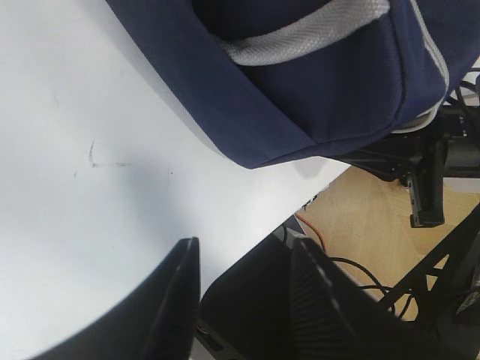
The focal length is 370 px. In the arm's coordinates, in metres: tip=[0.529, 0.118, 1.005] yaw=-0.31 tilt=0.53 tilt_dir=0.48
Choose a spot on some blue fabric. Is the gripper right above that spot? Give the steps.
Blue fabric: at (325, 103)
Going straight down, the gripper lands at: (148, 207)
Error right in the image ≈ 0.072 m
Error up in the image ≈ 0.071 m
Image right, in the arm's axes = (cos(yaw), sin(yaw)) = (cos(-0.31), sin(-0.31)) = (0.952, -0.305)
Image up, in the arm's axes = (-sin(yaw), cos(yaw)) = (0.305, 0.952)
Move = error right × image right + error up × image up = 0.072 × (0.952, -0.305) + 0.071 × (0.305, 0.952) = (0.090, 0.046) m
Target = tip + move = (0.529, 0.118) + (0.090, 0.046) = (0.619, 0.164) m
Distance to move = √(0.090² + 0.046²) = 0.101 m
Lined up (within 0.02 m)? 0.101 ≥ 0.02, so no
